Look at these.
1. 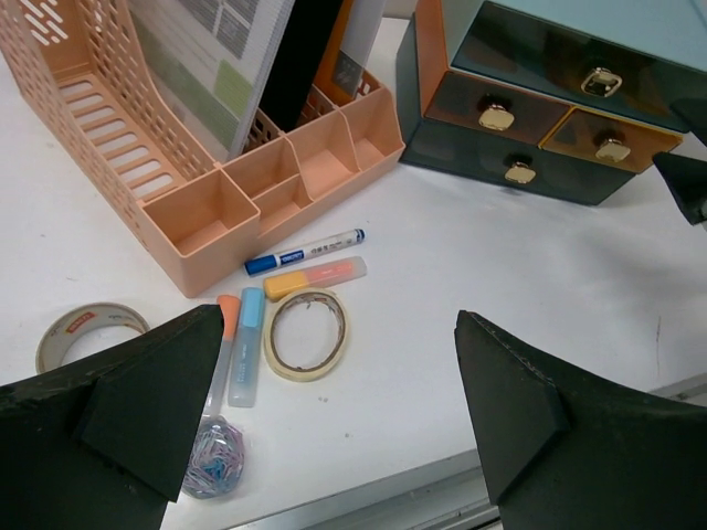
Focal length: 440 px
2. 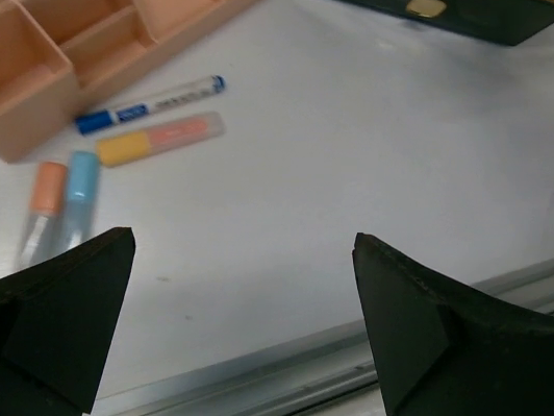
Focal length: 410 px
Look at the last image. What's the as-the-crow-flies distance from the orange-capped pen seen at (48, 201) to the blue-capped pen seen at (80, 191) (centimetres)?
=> 2.6 cm
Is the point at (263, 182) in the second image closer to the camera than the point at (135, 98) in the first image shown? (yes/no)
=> yes
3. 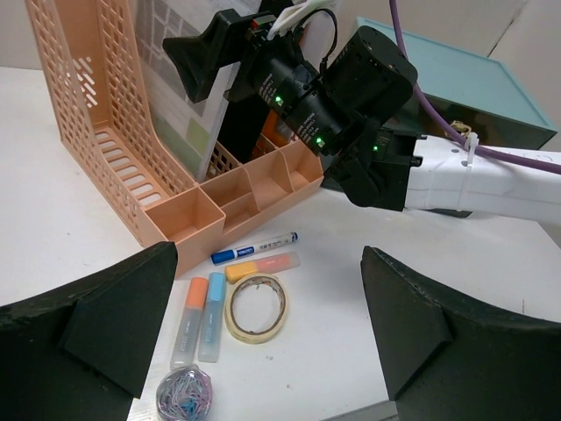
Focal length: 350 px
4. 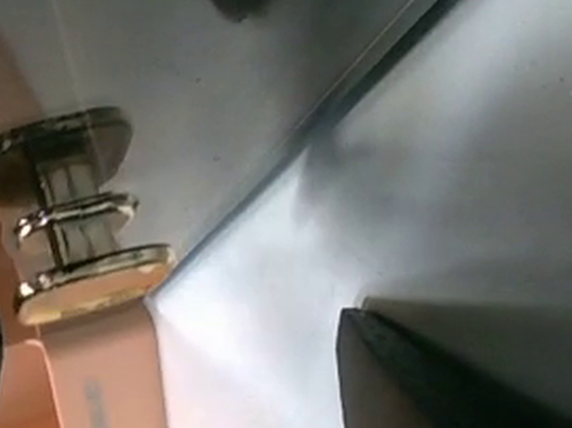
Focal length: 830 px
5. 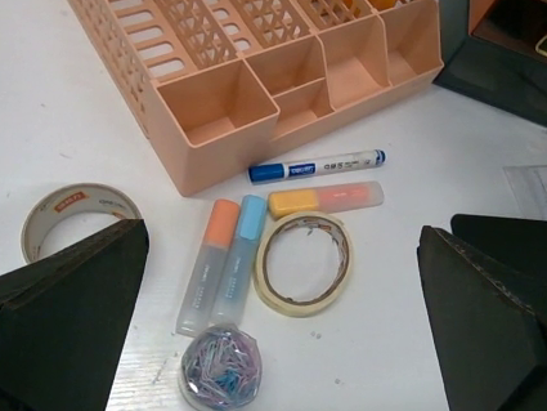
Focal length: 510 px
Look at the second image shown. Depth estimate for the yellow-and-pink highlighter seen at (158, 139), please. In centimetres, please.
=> 36.3 cm
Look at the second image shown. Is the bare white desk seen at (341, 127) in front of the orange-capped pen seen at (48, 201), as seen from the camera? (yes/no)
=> no
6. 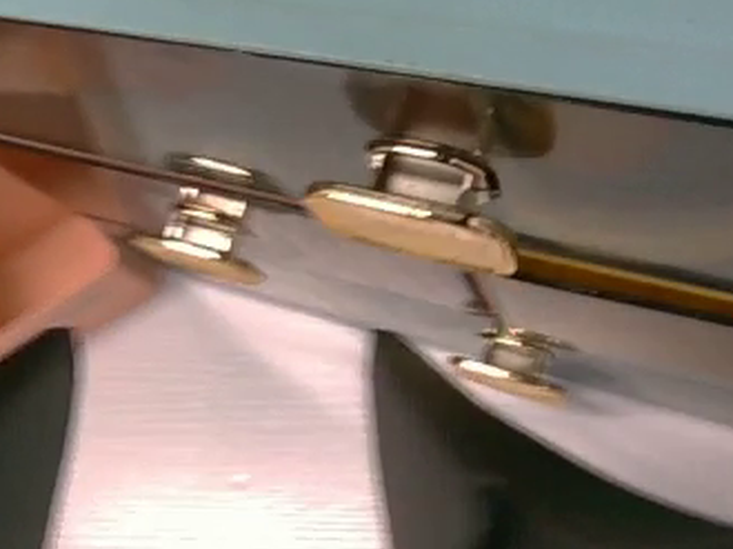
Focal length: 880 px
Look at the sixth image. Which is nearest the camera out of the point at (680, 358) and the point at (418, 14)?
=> the point at (418, 14)
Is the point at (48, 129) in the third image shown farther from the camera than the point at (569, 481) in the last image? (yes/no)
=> yes
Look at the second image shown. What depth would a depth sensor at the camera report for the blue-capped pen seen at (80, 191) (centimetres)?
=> 33.5 cm
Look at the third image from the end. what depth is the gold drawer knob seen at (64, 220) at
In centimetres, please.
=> 12.8 cm
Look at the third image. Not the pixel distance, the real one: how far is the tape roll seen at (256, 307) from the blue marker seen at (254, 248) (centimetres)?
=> 9.0 cm
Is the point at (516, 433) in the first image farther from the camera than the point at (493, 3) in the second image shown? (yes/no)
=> no
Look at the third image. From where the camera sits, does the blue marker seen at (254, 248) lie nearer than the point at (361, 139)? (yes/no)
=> no
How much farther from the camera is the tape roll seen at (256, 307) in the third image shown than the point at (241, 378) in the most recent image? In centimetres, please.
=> 10.3 cm
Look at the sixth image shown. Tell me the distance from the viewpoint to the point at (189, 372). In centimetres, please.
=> 37.9 cm
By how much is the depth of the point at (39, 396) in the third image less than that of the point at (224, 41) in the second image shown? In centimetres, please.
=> 34.6 cm
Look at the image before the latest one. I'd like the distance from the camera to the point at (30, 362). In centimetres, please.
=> 9.2 cm
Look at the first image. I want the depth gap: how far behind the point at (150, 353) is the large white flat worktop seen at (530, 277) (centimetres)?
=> 46.7 cm
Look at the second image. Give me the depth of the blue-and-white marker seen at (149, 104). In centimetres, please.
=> 36.8 cm
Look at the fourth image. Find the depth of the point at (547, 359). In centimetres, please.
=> 10.8 cm
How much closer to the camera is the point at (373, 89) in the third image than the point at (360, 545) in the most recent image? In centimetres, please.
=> 5.0 cm
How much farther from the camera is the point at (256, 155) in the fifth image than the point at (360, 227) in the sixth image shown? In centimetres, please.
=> 29.8 cm
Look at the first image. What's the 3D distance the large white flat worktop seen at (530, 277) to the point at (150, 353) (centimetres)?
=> 54.4 cm
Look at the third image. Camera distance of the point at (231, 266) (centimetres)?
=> 48.9 cm
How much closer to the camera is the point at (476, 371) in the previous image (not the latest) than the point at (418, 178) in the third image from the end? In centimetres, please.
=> 2.4 cm
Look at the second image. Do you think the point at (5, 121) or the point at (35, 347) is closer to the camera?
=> the point at (35, 347)
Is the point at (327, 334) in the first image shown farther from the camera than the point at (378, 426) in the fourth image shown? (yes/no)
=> yes
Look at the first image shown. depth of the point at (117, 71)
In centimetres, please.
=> 46.7 cm
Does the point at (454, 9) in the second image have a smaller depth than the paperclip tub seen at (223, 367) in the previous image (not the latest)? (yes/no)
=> no
